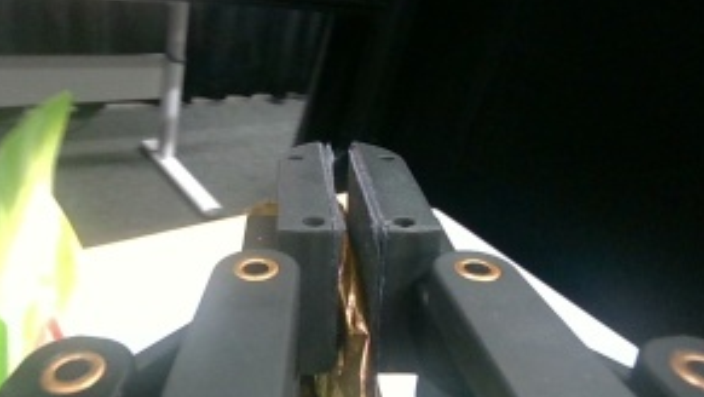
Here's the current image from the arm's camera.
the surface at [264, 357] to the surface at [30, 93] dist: 173.9 centimeters
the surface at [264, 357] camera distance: 5.9 centimeters
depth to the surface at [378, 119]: 140.3 centimeters
